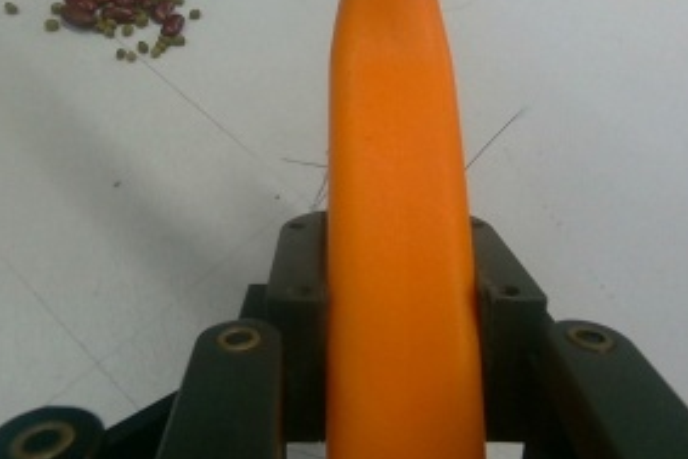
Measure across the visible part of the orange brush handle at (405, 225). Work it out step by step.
Real size ≈ 2.3 cm
Edges: (326, 226), (469, 225)
Size in the image = √((469 − 326)² + (226 − 225)²) = 143 px
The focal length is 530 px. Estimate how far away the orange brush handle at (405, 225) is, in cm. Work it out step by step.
Distance from the camera = focal length × real size ÷ size in the image = 530 × 2.3 ÷ 143 = 8.5 cm
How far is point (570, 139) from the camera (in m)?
0.25
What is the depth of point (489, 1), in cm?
29.4
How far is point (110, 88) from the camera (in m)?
0.22
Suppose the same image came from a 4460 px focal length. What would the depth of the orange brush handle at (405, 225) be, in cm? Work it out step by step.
Distance from the camera = focal length × real size ÷ size in the image = 4460 × 2.3 ÷ 143 = 71.7 cm
